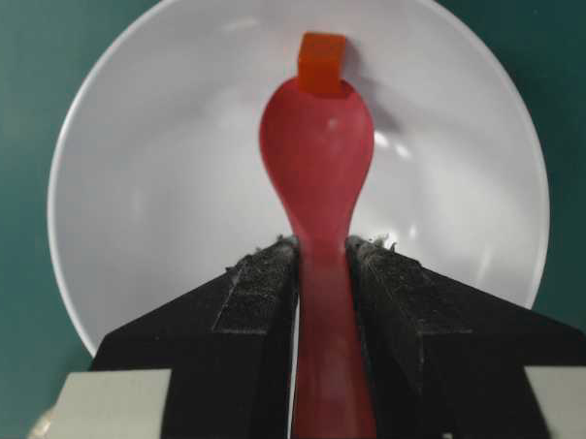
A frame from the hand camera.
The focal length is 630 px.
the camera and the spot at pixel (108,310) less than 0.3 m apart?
Yep.
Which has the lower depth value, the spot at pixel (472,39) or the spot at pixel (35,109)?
The spot at pixel (472,39).
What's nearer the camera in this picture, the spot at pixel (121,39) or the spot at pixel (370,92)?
The spot at pixel (121,39).
